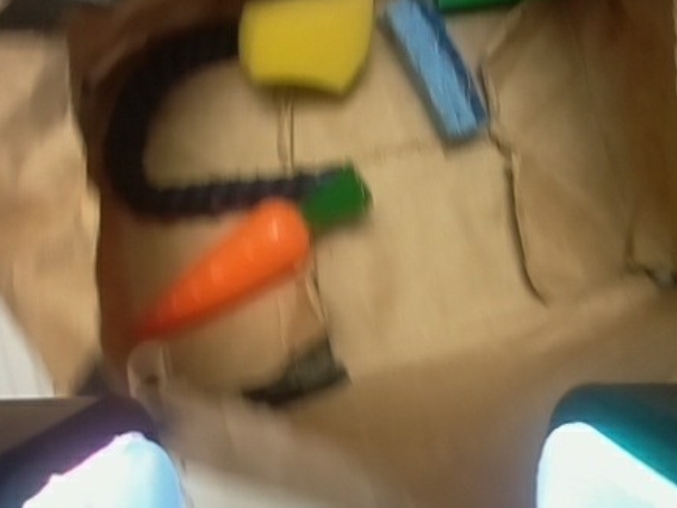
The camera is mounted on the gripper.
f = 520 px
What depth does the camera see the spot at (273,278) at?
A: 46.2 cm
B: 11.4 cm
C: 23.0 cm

C

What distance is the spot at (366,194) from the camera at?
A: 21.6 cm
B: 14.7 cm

A

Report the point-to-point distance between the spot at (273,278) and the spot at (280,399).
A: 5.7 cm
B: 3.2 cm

A

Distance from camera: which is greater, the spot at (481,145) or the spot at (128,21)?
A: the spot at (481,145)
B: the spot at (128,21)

A

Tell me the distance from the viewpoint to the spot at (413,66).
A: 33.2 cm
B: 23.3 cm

B

